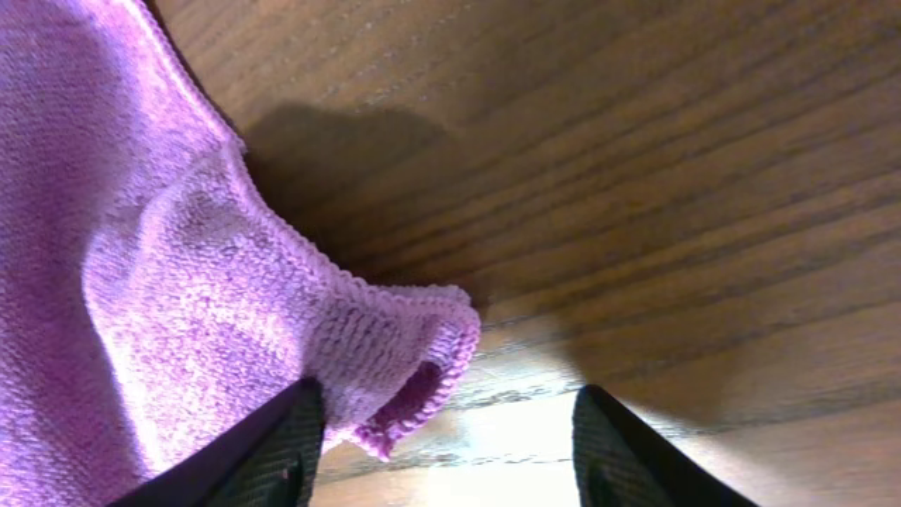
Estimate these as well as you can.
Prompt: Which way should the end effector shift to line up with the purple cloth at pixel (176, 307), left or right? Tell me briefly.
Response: Should be left.

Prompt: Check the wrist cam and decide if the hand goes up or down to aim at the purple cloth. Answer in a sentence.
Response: Go up.

